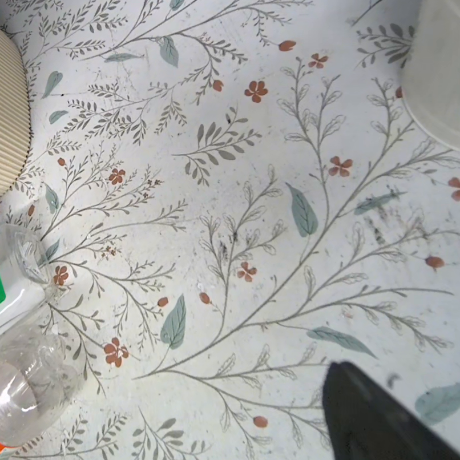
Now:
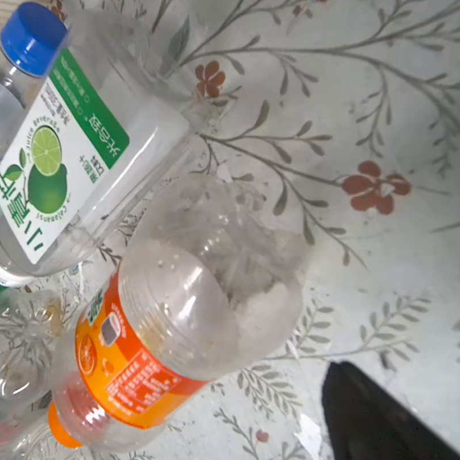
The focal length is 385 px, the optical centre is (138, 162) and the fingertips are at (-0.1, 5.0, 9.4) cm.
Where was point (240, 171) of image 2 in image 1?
[63, 330]
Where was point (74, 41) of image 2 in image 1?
out of view
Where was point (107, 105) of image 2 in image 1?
[0, 276]
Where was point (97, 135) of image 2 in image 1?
out of view
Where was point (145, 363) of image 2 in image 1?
out of view
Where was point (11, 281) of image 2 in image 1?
out of view
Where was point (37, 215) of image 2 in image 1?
out of view
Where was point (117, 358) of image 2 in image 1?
out of view
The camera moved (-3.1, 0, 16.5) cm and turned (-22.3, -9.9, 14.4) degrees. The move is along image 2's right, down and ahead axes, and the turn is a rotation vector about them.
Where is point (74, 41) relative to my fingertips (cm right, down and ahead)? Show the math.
Same point in image 1: out of view, so can't triangulate
Estimated depth ~ 16.0 cm
Right of the camera ~ -2.7 cm
Down from the camera ~ -4.7 cm
Offset = (right, down, depth) - fingertips = (-2.7, -4.7, 16.0) - (-0.1, 5.0, 9.4) = (-2.6, -9.7, 6.6) cm
Between the fingers? no
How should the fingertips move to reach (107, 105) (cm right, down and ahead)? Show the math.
Same point in image 1: (0, 276)
Lens distortion: small, but non-square pixels can throw off triangulation
Estimated depth ~ 15.2 cm
Right of the camera ~ -1.2 cm
Down from the camera ~ -2.1 cm
Offset = (right, down, depth) - fingertips = (-1.2, -2.1, 15.2) - (-0.1, 5.0, 9.4) = (-1.1, -7.1, 5.8) cm
Between the fingers? no
